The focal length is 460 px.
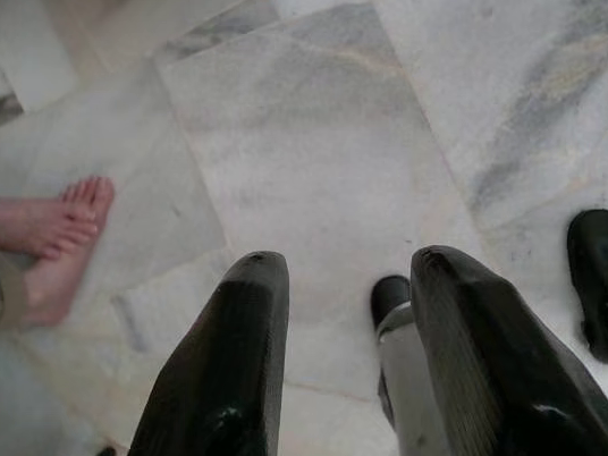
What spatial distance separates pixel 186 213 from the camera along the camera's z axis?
69.9 cm

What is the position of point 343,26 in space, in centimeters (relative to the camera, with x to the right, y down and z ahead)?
(5.6, -28.7, 65.9)

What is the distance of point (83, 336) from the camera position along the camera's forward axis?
738 mm

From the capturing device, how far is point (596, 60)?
0.595 m

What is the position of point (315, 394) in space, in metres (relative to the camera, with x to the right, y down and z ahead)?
(0.017, 0.236, 0.655)

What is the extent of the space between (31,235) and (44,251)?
1.17 inches

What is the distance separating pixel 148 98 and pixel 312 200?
0.304 metres

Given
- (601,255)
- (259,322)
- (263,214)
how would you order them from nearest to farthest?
(259,322), (601,255), (263,214)

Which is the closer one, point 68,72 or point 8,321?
point 8,321

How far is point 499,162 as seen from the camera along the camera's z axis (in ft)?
2.014

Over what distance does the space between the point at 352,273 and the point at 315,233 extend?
7.7 centimetres

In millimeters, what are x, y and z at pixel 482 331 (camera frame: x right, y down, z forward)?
(26, 15, 66)

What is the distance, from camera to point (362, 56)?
2.140 feet

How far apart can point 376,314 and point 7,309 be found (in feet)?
1.590

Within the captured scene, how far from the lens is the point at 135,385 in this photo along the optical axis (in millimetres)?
728

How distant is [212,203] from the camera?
0.691 meters

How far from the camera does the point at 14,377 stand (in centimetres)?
78.6

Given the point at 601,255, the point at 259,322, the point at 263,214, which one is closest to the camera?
the point at 259,322

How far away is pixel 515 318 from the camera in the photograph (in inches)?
2.62

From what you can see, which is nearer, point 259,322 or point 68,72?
point 259,322

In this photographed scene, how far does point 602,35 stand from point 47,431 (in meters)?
1.026

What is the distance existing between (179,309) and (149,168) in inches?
8.66
